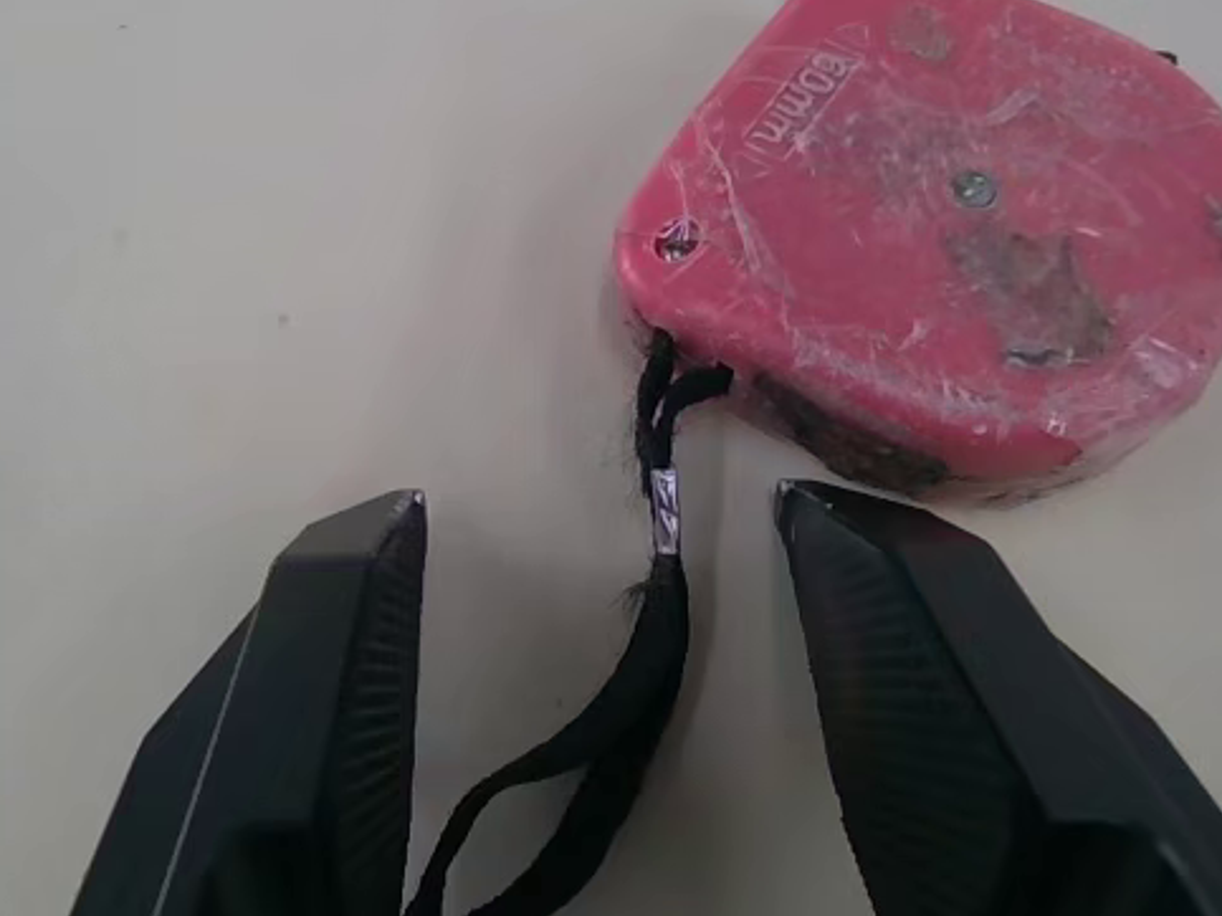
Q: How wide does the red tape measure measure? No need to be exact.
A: Around 6 centimetres across.
